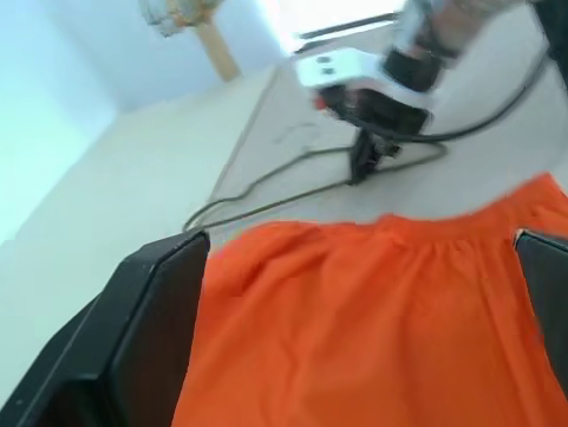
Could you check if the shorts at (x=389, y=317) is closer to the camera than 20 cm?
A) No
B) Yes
A) No
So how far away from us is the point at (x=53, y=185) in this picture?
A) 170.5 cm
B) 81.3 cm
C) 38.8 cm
B) 81.3 cm
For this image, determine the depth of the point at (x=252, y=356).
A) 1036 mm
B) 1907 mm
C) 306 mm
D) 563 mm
C) 306 mm
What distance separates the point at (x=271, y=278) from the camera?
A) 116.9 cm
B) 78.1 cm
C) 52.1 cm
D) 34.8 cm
D) 34.8 cm
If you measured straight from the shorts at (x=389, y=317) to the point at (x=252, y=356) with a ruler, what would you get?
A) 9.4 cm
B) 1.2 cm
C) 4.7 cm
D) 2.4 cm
A) 9.4 cm
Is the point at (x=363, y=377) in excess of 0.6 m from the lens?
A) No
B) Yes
A) No
